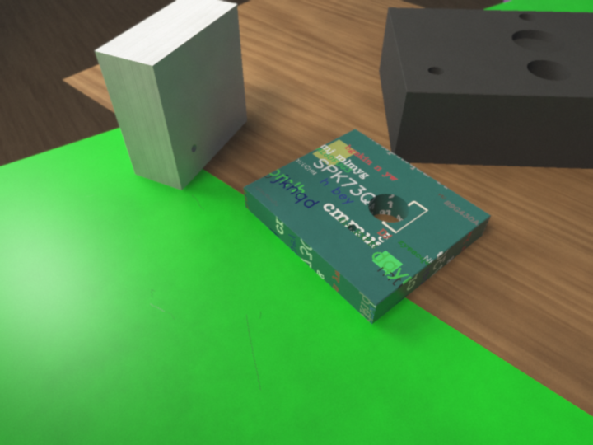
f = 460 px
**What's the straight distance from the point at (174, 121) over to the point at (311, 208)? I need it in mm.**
103

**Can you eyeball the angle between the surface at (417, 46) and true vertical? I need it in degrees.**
90

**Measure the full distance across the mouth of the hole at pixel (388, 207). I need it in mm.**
26

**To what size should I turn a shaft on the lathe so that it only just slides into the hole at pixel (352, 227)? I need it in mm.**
5

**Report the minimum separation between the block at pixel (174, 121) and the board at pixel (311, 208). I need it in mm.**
49

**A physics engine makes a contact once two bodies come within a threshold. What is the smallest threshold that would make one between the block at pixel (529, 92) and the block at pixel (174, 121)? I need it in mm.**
116

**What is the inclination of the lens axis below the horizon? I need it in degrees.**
46

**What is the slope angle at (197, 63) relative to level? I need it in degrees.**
90

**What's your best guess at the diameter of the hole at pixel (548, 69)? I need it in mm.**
29

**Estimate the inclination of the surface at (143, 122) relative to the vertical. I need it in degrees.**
0

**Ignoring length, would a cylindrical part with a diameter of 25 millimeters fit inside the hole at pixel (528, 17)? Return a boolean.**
False

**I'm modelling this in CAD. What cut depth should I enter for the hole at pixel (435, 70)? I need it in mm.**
5

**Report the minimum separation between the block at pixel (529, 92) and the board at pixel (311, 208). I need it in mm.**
11

